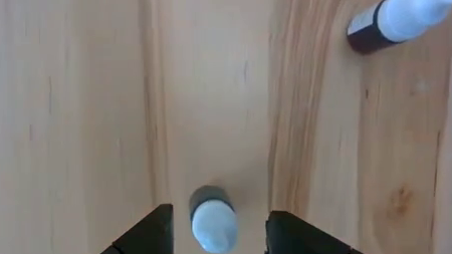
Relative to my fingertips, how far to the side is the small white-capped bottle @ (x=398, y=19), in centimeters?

right: 6 centimeters

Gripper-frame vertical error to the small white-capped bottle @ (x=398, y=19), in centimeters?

up: 6 centimeters

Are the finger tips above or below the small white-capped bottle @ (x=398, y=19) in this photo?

below

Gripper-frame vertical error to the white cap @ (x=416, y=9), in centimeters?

up: 7 centimeters

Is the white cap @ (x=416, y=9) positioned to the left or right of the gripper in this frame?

right

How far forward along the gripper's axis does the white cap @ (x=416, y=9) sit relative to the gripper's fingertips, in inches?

approximately 1 inch

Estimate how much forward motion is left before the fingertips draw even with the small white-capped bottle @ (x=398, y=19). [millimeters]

approximately 31 millimeters

